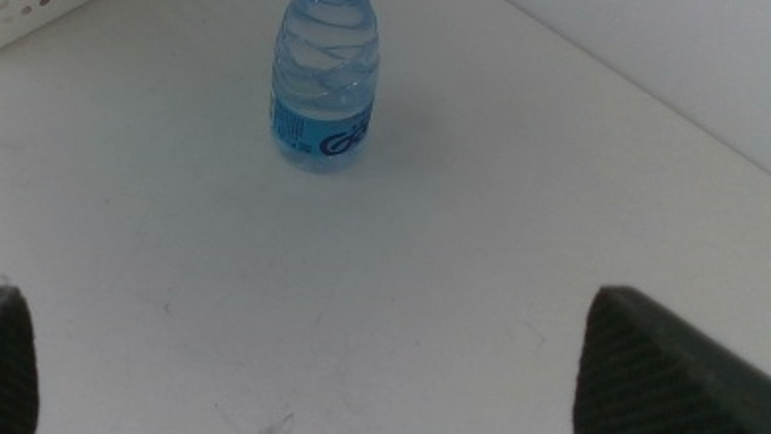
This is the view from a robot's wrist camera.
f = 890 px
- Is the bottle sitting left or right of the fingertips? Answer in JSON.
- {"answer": "right"}
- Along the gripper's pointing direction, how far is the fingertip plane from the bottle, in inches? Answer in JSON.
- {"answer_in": 15.1}
